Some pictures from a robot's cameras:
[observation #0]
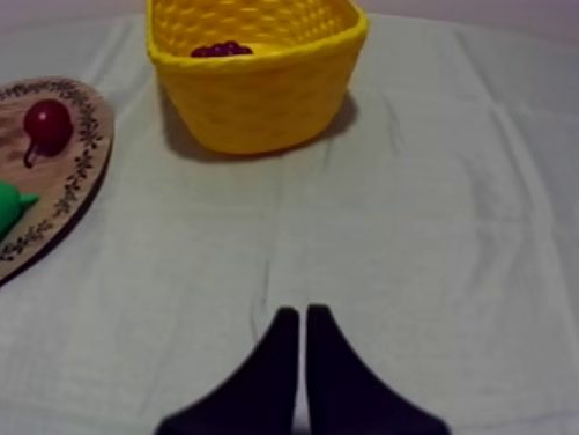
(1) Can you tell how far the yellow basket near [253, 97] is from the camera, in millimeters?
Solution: 317 mm
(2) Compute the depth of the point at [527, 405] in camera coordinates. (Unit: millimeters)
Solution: 238 mm
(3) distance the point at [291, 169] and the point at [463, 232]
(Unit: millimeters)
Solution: 147 mm
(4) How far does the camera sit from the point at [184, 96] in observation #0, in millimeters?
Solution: 322 mm
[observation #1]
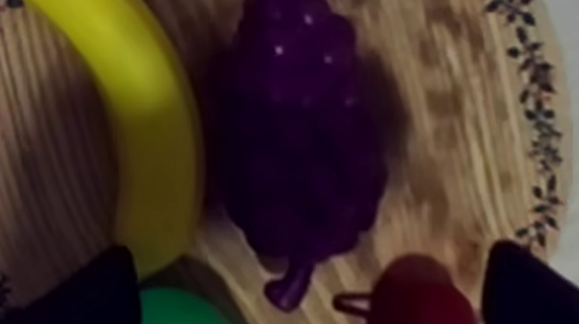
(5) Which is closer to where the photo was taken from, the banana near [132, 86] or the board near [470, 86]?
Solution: the banana
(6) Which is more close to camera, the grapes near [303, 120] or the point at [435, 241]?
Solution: the grapes near [303, 120]
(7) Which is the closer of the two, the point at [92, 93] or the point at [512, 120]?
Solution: the point at [92, 93]
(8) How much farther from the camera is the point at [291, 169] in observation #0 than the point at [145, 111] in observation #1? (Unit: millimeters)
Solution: 191 mm
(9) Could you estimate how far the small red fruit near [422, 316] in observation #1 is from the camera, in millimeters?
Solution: 220 mm
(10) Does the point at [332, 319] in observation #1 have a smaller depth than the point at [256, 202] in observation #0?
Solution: yes
